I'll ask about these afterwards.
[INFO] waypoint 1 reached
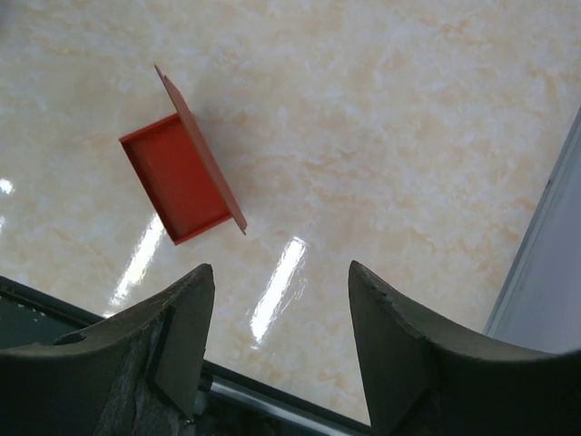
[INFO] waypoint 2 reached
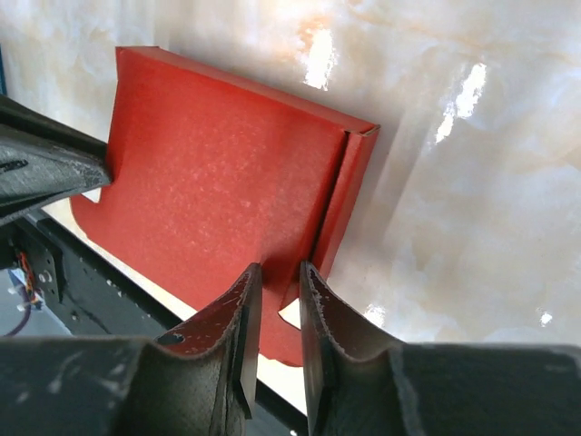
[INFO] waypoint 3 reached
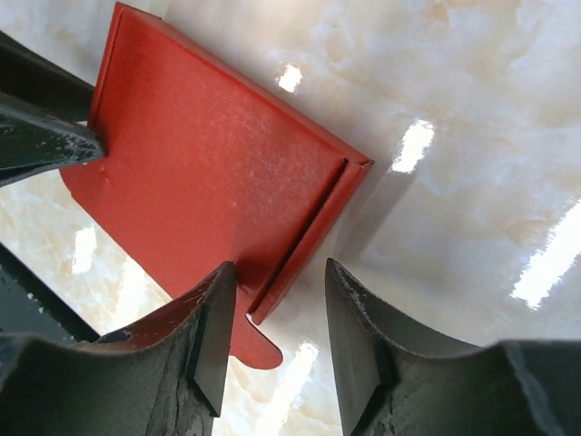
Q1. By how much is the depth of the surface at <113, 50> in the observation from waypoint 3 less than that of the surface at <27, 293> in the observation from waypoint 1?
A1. 22.7cm

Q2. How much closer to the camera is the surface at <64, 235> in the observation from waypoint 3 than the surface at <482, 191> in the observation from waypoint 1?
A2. 24.5cm

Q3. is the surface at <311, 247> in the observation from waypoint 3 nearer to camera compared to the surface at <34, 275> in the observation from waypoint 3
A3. Yes

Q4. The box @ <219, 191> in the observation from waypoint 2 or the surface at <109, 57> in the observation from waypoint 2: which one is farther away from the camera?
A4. The surface at <109, 57> in the observation from waypoint 2

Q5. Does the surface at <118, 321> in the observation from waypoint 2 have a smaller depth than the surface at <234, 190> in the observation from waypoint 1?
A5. Yes

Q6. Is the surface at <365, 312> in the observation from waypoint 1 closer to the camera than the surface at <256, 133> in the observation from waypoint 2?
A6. Yes

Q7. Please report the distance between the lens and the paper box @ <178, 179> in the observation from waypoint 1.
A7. 41.3cm

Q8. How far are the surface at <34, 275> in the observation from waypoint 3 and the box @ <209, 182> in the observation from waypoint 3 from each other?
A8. 22.8cm

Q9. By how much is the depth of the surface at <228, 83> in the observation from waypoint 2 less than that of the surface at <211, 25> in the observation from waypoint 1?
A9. 27.7cm

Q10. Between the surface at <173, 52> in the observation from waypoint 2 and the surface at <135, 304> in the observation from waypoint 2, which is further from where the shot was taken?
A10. The surface at <135, 304> in the observation from waypoint 2

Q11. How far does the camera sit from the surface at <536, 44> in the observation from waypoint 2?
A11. 10.7cm

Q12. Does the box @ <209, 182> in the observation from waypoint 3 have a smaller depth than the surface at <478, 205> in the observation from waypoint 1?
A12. Yes

